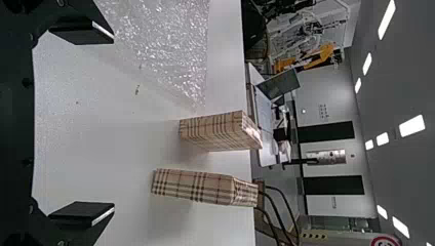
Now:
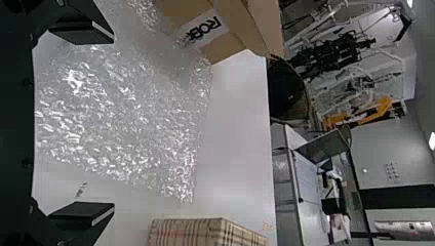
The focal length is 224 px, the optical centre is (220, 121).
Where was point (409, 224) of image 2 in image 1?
[330, 153]
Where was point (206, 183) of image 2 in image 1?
[207, 99]
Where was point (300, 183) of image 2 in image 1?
[259, 115]
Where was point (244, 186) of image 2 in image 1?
[229, 106]
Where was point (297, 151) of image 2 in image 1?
[257, 87]
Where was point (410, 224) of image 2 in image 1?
[330, 153]
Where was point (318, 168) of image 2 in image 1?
[272, 104]
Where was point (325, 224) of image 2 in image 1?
[275, 149]
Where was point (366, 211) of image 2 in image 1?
[300, 144]
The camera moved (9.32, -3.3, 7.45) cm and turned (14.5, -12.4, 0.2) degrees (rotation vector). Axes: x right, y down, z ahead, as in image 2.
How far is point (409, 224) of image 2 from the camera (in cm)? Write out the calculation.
In image 1: (330, 153)
Lens distortion: small
Without the rotation = (330, 153) rotated by (-14.5, 12.4, -0.2) degrees = (412, 224)
Shift in x = 412 - 409 = 3 px, too small to triangulate
Depth ≈ 736.7 cm
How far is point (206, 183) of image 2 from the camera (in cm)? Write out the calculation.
In image 1: (207, 99)
Lens distortion: small
Without the rotation = (207, 99) rotated by (-14.5, 12.4, -0.2) degrees = (256, 156)
Shift in x = 256 - 206 = 50 px
Pixels from centre = 256 - 220 = 36 px
Depth = (focal length * move right - pixels from centre * move ahead) / shift = (224 * 9.32 - 36 * 7.45) / 50 = (2087.68 - 268.2) / 50 = 1819.48 / 50 = 36.4 cm
